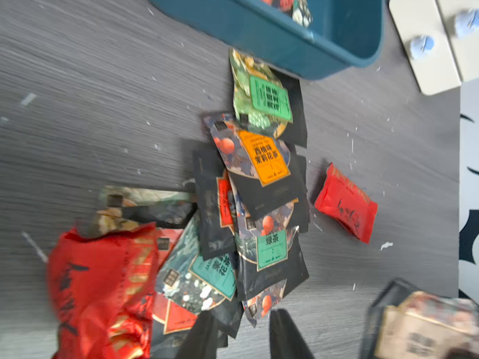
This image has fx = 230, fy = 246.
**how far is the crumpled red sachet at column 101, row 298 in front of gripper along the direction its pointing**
~0.023 meters

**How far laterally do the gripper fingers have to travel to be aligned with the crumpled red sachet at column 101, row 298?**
left by 0.070 meters

